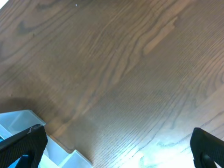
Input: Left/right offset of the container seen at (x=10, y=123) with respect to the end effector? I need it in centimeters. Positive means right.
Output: -22
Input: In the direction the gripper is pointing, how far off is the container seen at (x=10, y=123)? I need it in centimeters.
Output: 17
